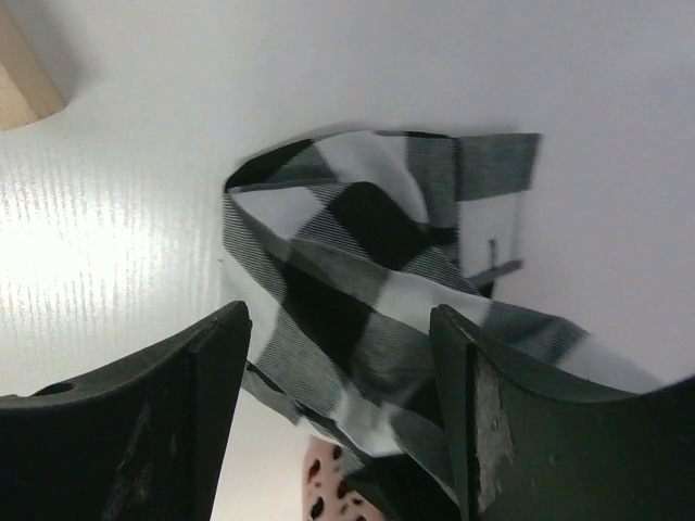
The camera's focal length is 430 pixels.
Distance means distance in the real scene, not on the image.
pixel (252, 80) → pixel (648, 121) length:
18.5 cm
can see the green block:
No
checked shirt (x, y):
(359, 227)
